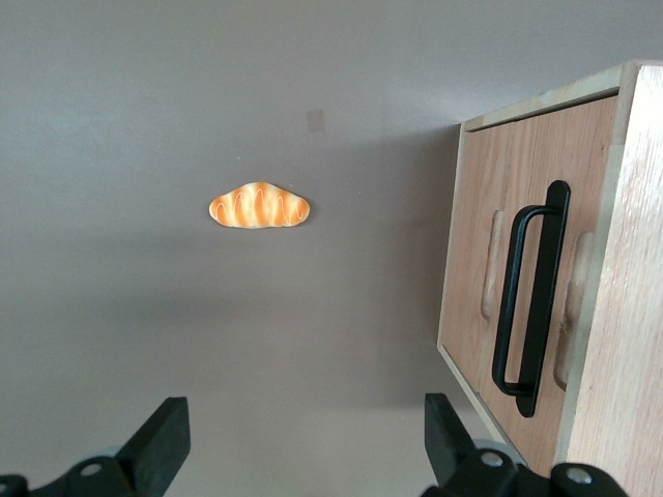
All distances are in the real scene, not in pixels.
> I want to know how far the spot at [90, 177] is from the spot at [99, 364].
285 mm.
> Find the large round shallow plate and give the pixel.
This photo doesn't show any large round shallow plate.
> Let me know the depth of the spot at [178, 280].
595 mm.
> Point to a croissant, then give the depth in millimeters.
[259, 205], 540 mm
